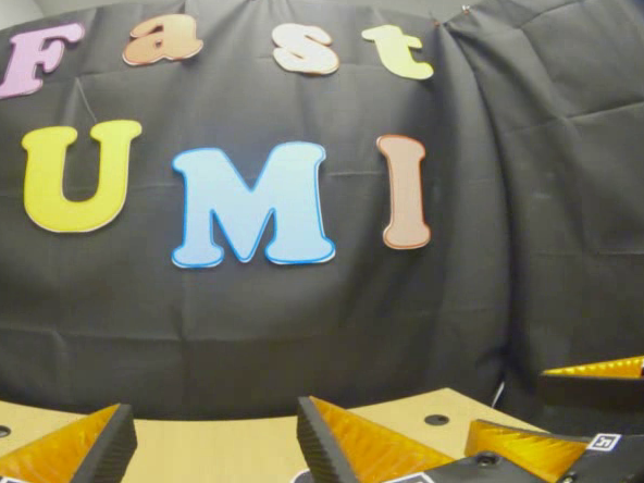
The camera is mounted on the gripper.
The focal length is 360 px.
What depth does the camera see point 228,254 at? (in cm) around 86.1 cm
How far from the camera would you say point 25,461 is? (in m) around 0.056 m
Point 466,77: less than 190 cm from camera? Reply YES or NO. YES
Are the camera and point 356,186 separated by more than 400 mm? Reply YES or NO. YES
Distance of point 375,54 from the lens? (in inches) around 39.3 in
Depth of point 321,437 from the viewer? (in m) around 0.107 m
